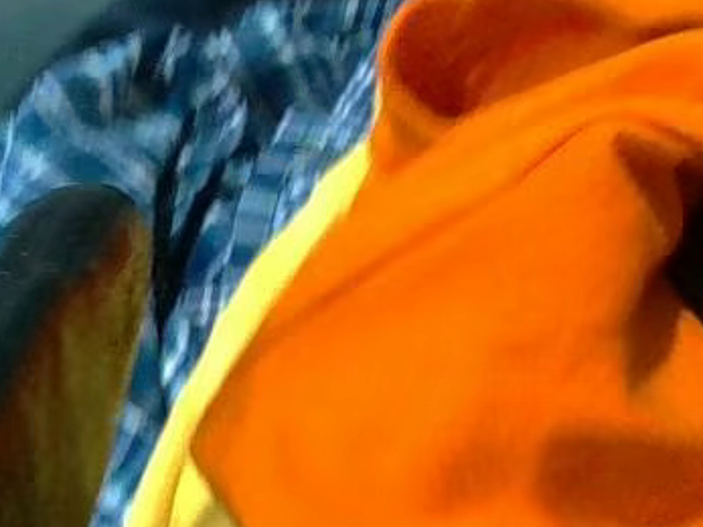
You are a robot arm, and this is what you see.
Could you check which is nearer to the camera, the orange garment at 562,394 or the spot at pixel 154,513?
Going with the orange garment at 562,394.

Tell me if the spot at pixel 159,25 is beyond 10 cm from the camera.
yes

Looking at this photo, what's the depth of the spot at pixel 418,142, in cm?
It's about 12.0 cm away.

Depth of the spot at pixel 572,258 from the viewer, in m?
That's 0.086 m.

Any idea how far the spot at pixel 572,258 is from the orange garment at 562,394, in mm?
Approximately 15 mm.

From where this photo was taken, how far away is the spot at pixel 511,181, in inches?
The camera is 3.7 in from the spot at pixel 511,181.

